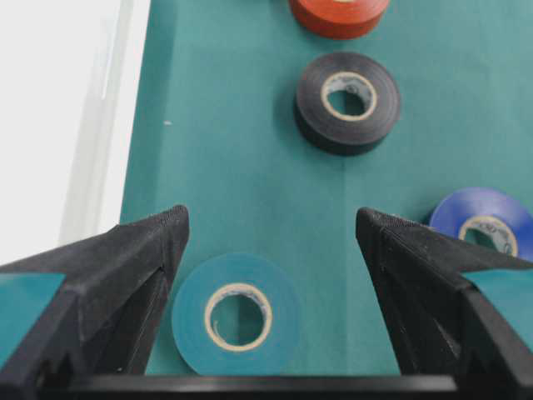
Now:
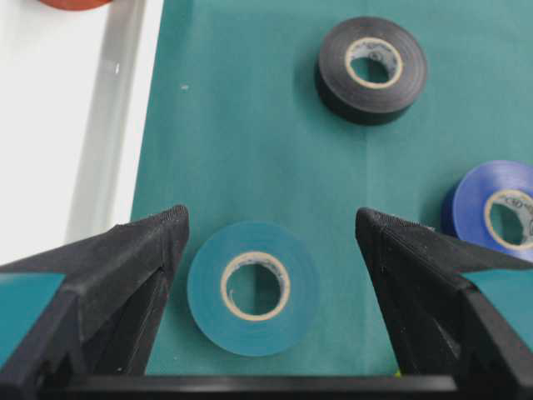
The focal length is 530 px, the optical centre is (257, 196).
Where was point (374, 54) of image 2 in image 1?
[350, 87]
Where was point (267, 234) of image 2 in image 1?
[249, 266]
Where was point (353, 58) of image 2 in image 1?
[329, 92]
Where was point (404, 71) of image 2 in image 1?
[378, 103]
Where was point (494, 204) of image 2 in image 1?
[468, 230]
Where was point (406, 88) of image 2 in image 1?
[381, 120]
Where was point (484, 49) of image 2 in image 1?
[455, 80]
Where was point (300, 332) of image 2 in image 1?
[283, 361]
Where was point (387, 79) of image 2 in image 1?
[363, 111]
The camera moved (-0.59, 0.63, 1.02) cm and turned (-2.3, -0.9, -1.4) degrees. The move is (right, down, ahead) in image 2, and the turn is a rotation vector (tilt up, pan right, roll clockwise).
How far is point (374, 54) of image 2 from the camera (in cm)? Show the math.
Match in image 1: (350, 87)
Lens distortion: small
With the camera's turn undone = (350, 87) rotated by (2.3, 0.9, 1.4) degrees = (362, 67)
Disparity in y = 67 − 54 = 13 px
Pixels from centre = 67 − 196 = -129 px
Depth = (focal length × move down − pixels from centre × move ahead) ÷ disparity = (530 × 0.63 − (-129) × 1.02) ÷ 13 = (333.9 − (-131.58)) ÷ 13 = 465.48 ÷ 13 = 35.8 cm
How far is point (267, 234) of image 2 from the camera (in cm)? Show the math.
Match in image 1: (249, 266)
Lens distortion: small
With the camera's turn undone = (249, 266) rotated by (2.3, 0.9, 1.4) degrees = (256, 244)
Disparity in x = 256 − 267 = -11 px
Pixels from centre = 256 − 257 = -1 px
Depth = (focal length × move right − pixels from centre × move ahead) ÷ disparity = (530 × (-0.59) − (-1) × 1.02) ÷ (-11) = (-312.7 − (-1.02)) ÷ (-11) = -311.68 ÷ (-11) = 28.3 cm
